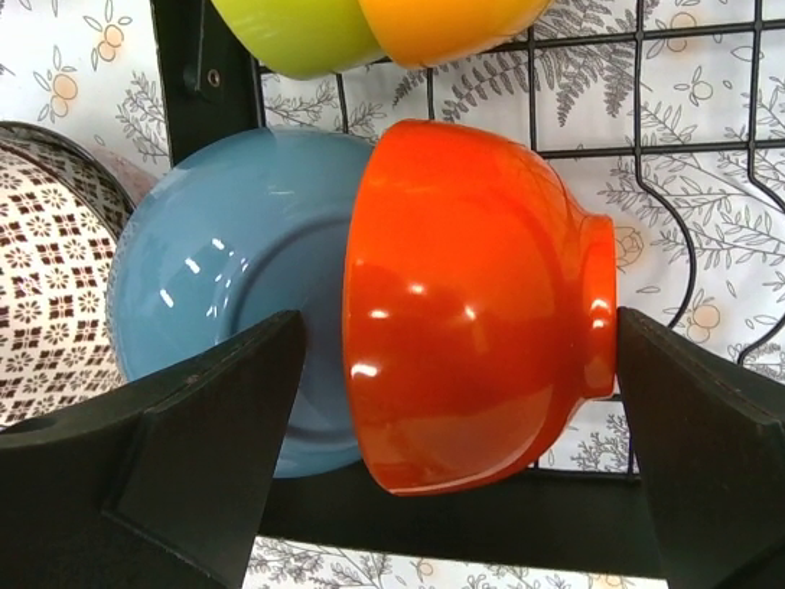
Camera distance of the orange bowl at pixel column 479, row 286?
(A) 12.8 centimetres
(B) 20.2 centimetres
(A) 12.8 centimetres
how far is the blue bowl at pixel column 235, row 241 away from the gripper tips
(A) 5.9 centimetres
(B) 3.4 centimetres
(A) 5.9 centimetres
By how much, and which way, is the black dish rack at pixel column 212, row 83 off to the side of the gripper?
(A) right 7.8 centimetres
(B) left 7.8 centimetres
(B) left 7.8 centimetres
